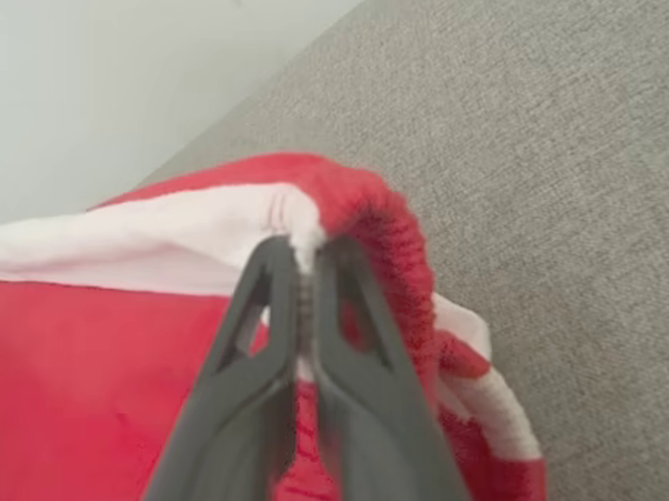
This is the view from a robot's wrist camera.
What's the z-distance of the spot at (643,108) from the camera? 17.7 cm
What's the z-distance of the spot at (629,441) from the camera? 13.6 cm
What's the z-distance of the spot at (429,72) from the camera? 25.2 cm
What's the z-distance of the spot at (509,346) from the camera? 16.4 cm
